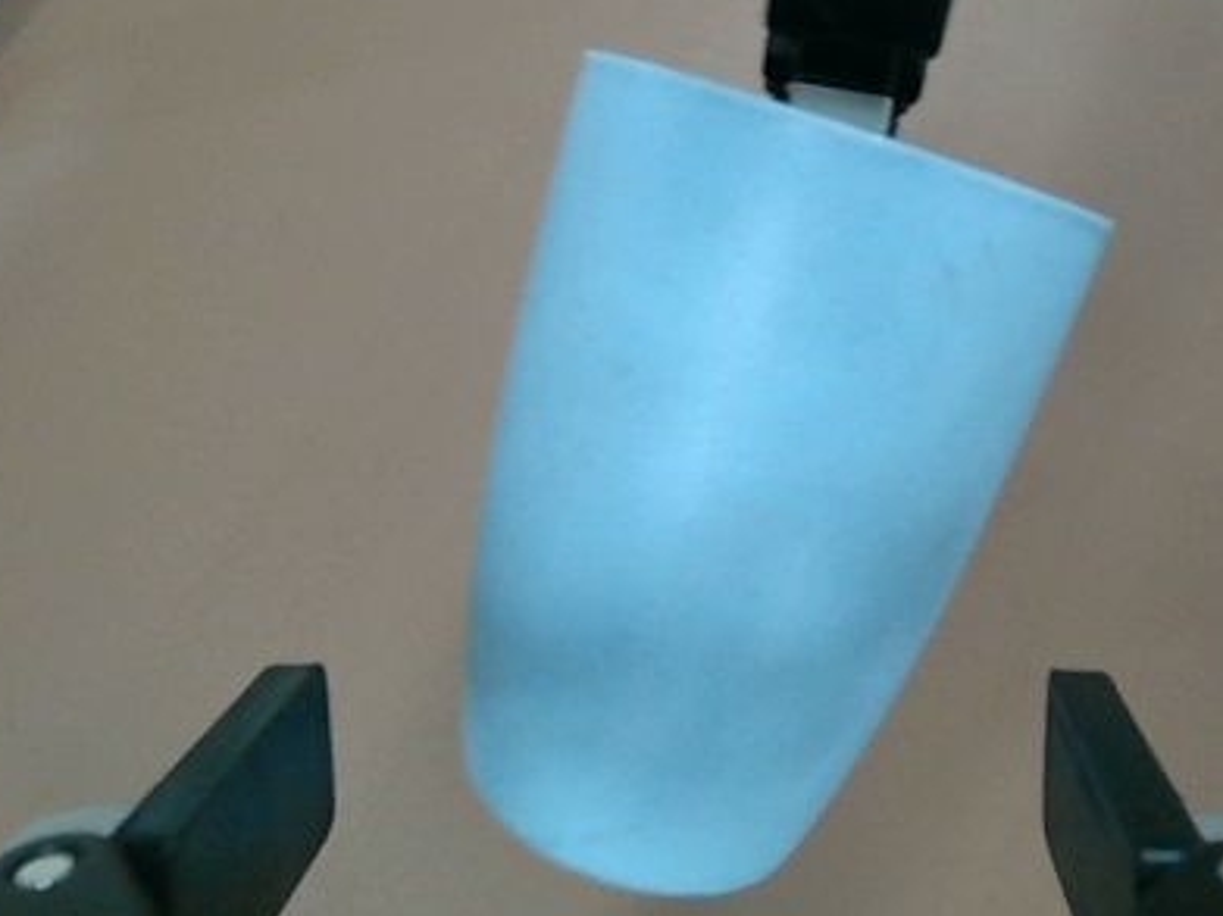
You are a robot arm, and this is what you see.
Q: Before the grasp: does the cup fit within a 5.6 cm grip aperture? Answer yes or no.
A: No.
